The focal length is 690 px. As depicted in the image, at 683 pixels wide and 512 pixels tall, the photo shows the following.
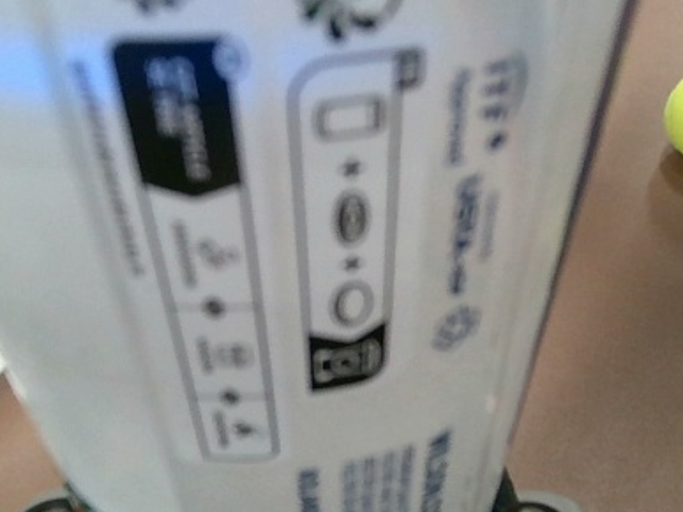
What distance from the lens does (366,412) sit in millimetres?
66

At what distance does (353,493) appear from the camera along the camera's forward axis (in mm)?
72

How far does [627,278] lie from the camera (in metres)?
0.43

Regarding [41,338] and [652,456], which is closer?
[41,338]

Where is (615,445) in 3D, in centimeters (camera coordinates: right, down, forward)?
(14.2, 9.8, 35.5)

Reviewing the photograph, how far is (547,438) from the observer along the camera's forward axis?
1.201 ft

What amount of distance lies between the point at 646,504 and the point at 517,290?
1.040 feet

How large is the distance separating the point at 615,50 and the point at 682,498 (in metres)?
0.33

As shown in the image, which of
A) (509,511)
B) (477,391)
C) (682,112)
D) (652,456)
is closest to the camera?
(477,391)

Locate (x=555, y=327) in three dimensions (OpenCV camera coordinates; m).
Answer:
(0.130, 0.043, 0.413)

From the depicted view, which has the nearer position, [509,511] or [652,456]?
[509,511]

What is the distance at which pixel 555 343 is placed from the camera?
0.41 metres

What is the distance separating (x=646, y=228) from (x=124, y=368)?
448 millimetres

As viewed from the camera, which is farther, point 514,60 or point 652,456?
point 652,456

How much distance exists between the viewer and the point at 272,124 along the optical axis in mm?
49

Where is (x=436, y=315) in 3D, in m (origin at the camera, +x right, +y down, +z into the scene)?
(0.009, 0.005, 0.063)

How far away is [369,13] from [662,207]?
46.6 cm

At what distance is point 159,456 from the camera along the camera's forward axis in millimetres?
70

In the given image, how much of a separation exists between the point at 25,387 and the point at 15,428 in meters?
0.43

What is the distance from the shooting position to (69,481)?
0.08 meters

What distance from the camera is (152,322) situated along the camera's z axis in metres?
0.06

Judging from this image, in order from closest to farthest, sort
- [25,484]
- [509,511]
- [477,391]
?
[477,391] → [509,511] → [25,484]

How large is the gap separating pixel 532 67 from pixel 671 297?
1.316 ft
